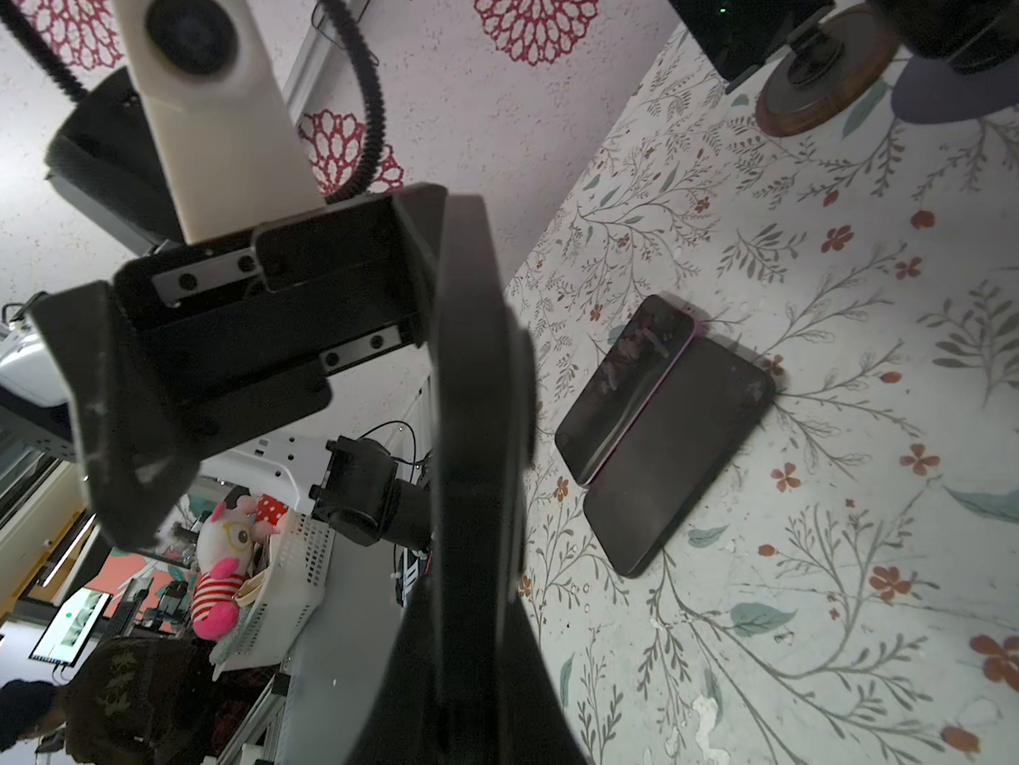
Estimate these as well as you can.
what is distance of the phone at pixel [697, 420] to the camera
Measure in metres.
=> Depth: 0.292 metres.
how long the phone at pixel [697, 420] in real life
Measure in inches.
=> 5.8 inches.
